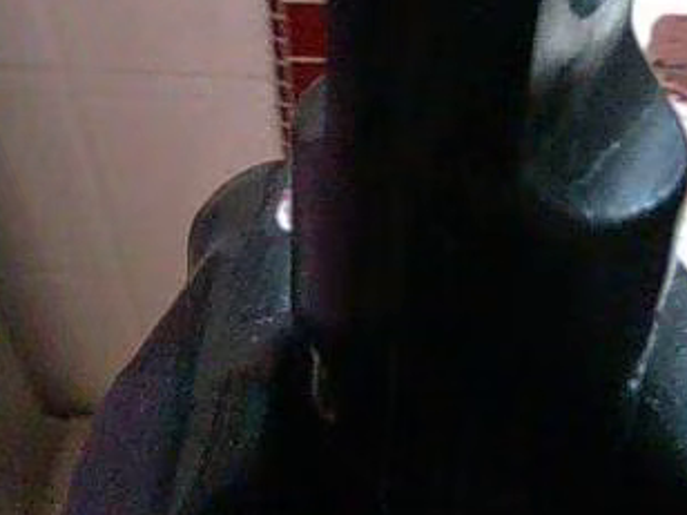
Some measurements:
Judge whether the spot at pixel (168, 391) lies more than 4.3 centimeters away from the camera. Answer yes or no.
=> yes
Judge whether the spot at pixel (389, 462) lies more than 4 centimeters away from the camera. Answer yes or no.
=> yes
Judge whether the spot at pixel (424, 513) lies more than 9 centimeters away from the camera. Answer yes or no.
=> no
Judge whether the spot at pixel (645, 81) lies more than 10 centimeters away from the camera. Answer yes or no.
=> no
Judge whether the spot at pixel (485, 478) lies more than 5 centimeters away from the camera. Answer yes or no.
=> yes
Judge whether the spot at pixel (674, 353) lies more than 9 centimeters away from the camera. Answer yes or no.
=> no
